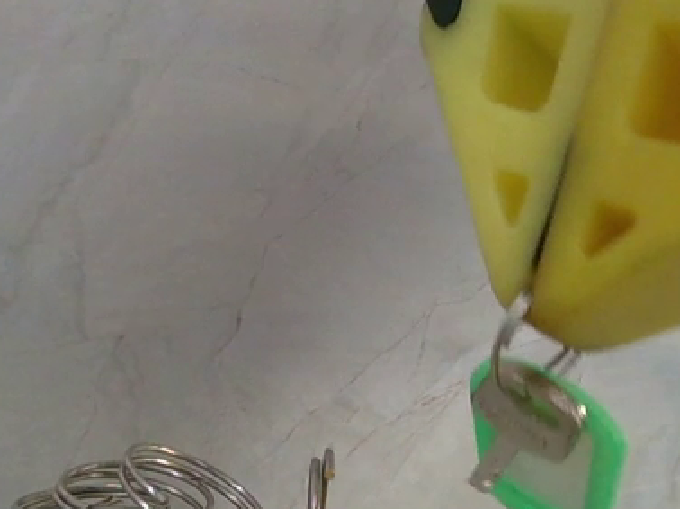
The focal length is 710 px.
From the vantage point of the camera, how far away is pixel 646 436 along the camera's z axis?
280mm

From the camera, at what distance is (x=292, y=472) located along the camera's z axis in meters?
0.273

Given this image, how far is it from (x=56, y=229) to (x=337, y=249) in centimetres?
14.4

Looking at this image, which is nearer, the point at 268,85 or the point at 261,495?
the point at 261,495

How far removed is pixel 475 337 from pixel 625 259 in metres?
0.246

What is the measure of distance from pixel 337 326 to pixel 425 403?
0.053 metres

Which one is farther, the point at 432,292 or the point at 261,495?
the point at 432,292

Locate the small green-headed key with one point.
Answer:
(545, 452)

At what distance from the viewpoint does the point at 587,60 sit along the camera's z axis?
0.071 meters

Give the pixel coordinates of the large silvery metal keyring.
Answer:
[128, 508]

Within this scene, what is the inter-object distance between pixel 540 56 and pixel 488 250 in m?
0.023

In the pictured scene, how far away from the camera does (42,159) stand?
1.269ft

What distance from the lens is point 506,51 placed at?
82 mm

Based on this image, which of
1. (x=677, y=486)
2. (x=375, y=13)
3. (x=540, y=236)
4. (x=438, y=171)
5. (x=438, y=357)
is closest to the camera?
(x=540, y=236)

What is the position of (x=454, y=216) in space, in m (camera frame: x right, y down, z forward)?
(0.056, -0.018, 0.354)

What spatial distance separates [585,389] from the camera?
29.4 cm

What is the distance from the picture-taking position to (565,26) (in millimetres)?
75

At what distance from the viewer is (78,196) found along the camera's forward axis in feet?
1.209

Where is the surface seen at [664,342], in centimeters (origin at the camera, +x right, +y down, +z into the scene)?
(13.9, 3.8, 30.7)
